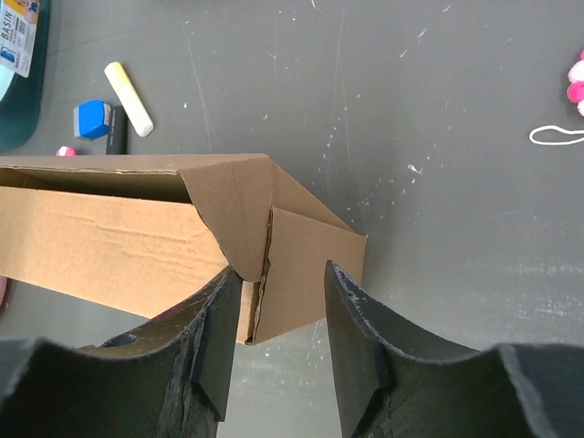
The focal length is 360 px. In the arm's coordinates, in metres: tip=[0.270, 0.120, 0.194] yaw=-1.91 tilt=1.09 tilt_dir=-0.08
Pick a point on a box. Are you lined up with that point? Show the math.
Box: at (129, 233)
Where the gripper would land if lowered vertically: (374, 275)
Offset right in the image: about -0.088 m
Offset up in the image: about 0.019 m
Image right, in the arm's axes = (cos(yaw), sin(yaw)) = (cos(-1.91), sin(-1.91)) = (-0.333, -0.943)
Image up, in the arm's axes = (-sin(yaw), cos(yaw)) = (0.943, -0.333)
Move = offset right * image right + offset up * image up = -0.088 * (-0.333, -0.943) + 0.019 * (0.943, -0.333) = (0.047, 0.077) m
New position = tip + move = (0.270, 0.120) + (0.047, 0.077) = (0.317, 0.197) m
Distance to move = sqrt(0.047^2 + 0.077^2) = 0.090 m
Lined up (within 0.02 m)? 0.090 >= 0.02, so no
